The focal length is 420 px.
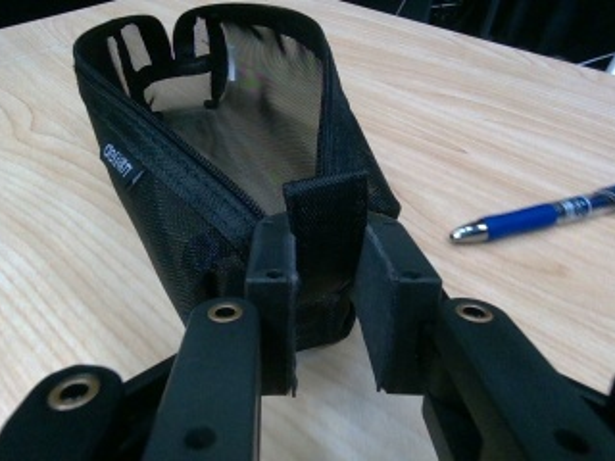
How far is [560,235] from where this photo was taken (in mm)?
208

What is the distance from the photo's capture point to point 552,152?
0.26m

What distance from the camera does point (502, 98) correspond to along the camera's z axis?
0.31 m

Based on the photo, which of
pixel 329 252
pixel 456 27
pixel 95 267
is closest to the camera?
pixel 329 252

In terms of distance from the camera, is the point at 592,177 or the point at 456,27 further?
the point at 456,27

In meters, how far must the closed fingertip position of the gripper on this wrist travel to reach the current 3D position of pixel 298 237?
0.02

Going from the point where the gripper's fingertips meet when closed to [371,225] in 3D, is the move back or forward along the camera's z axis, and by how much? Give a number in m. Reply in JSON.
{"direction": "back", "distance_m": 0.018}

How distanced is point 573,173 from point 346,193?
214 mm

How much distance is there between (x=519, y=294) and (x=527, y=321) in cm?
1.4

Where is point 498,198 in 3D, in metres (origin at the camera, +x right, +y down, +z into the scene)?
(0.100, -0.017, 0.226)

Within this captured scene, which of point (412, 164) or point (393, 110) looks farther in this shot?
point (393, 110)

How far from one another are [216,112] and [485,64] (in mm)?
234

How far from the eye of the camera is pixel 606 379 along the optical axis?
0.15m

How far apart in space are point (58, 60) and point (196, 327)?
0.35 m

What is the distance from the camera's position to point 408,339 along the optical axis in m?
0.08

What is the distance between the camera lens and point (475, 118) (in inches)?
11.32

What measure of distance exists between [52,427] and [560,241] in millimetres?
218

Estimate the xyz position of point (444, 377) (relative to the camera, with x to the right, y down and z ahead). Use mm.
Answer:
(23, 25, 72)

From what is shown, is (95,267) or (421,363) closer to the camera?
(421,363)

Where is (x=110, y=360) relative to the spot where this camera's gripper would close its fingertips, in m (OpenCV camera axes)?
(-0.074, 0.041, 0.034)

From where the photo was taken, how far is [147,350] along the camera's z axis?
0.493ft

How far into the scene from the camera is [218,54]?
25.8 centimetres

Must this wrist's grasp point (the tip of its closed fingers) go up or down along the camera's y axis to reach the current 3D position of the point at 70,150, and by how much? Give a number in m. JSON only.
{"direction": "up", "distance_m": 0.054}

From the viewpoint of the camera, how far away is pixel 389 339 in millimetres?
78

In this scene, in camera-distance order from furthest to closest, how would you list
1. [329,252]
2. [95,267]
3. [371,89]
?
[371,89] > [95,267] > [329,252]

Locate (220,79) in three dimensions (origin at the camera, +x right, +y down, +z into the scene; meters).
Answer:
(-0.057, -0.097, 0.266)

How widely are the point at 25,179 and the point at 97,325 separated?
0.373 ft
